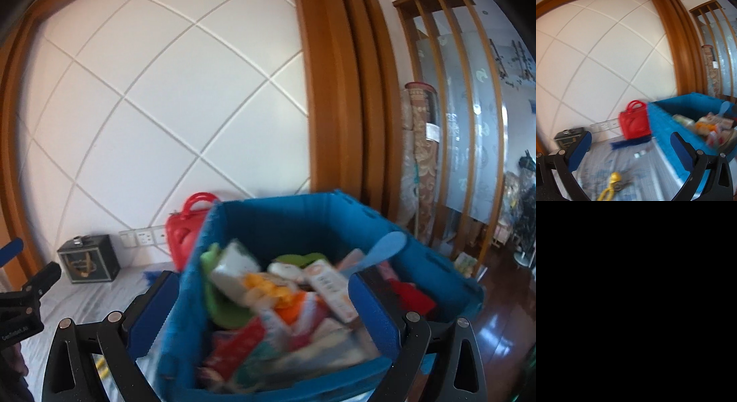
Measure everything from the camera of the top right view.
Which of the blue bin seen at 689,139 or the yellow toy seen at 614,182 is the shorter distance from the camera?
blue bin
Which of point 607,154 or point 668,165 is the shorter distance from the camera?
point 668,165
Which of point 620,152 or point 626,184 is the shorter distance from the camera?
point 626,184
